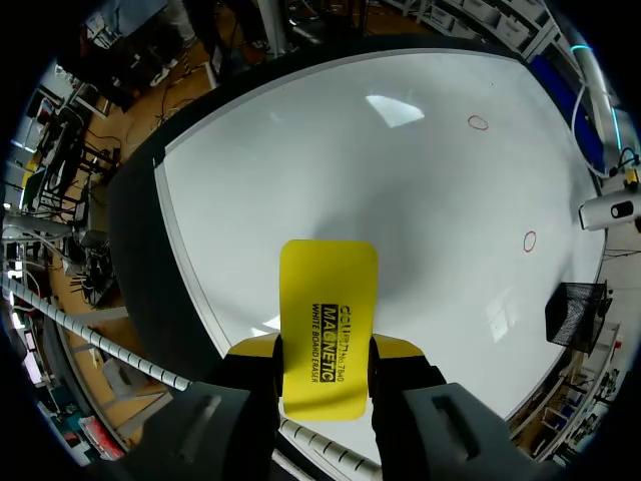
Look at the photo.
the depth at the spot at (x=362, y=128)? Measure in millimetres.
183 mm

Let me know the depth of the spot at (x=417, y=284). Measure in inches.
6.7 in

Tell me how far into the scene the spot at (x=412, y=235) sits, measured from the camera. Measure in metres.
0.173 m

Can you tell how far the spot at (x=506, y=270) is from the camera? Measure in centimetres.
16.8 cm

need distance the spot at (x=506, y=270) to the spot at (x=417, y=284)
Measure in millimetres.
119 mm

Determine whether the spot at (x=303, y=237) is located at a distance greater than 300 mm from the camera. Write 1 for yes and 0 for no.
0

